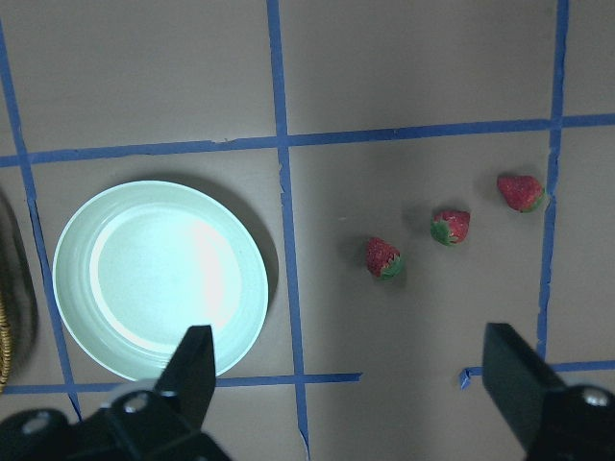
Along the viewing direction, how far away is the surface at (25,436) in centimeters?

8.7cm

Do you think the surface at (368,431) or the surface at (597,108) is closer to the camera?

The surface at (597,108)

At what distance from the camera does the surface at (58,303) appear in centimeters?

40.5cm

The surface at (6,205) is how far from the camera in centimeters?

41.6cm

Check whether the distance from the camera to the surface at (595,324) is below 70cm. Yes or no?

Yes

